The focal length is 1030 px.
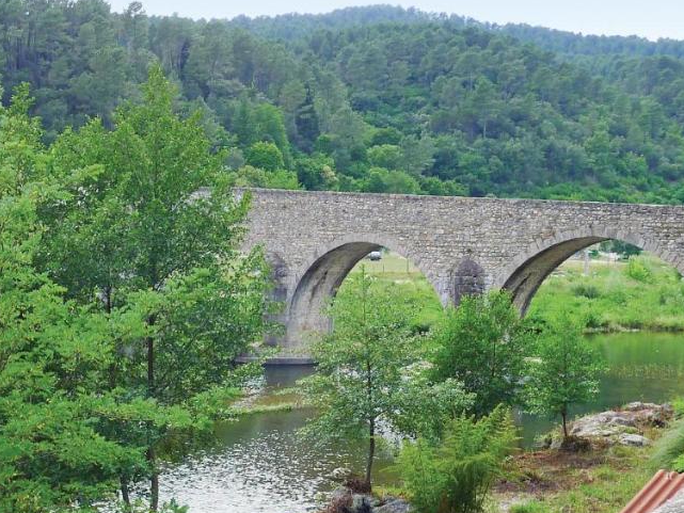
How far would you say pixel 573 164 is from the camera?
67044mm

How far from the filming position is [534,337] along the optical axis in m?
19.4

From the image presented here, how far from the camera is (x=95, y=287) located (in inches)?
463

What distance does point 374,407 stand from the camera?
1604 cm

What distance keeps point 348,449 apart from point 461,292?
285 inches

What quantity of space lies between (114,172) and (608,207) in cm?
1415

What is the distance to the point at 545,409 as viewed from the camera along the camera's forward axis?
19.2m

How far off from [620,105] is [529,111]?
8.08m

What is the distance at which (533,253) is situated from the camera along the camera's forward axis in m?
24.7

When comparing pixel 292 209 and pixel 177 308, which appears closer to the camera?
pixel 177 308

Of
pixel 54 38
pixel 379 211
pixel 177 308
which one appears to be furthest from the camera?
pixel 54 38

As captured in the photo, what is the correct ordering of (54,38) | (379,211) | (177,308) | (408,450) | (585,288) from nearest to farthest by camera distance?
(177,308) < (408,450) < (379,211) < (585,288) < (54,38)

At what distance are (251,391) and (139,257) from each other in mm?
13251

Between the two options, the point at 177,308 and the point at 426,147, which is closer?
the point at 177,308

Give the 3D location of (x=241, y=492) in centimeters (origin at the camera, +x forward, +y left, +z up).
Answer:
(1659, 163, -383)

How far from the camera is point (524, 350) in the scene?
61.8 feet

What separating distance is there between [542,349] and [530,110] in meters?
54.7

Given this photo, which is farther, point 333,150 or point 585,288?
point 333,150

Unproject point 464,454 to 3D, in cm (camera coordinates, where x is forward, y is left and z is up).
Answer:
(1312, -152, -249)

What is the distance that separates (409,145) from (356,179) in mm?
4802

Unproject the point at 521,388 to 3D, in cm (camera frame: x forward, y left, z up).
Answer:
(1876, -317, -236)

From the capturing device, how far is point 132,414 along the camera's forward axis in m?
9.57

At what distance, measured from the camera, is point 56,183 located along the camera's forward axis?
981 cm
